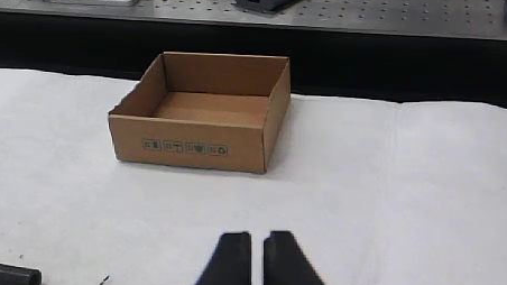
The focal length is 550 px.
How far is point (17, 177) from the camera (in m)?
0.524
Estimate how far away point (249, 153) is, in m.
0.499
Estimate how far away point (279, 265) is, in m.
0.100
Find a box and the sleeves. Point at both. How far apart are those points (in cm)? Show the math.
Box: pixel (187, 147), depth: about 51.2 cm
Sleeves: pixel (14, 278), depth: about 39.9 cm
Gap in the image plane: about 14.2 cm
Depth gap = 51.2 - 39.9 = 11.3 cm
Distance = sqrt(gap in the image plane^2 + depth gap^2) = sqrt(14.2^2 + 11.3^2) = 18.1 cm
